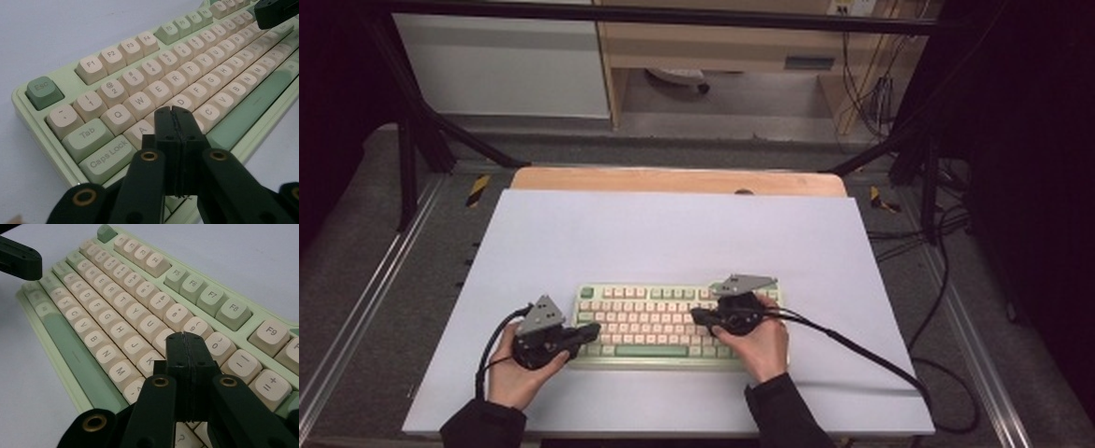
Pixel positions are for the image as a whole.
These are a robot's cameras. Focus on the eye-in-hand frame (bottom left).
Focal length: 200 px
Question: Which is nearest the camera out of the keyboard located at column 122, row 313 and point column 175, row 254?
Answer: The keyboard located at column 122, row 313

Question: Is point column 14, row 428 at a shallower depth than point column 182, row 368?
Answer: Nope

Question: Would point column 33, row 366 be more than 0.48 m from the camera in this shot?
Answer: Nope

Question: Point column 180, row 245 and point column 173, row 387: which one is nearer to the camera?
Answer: Point column 173, row 387

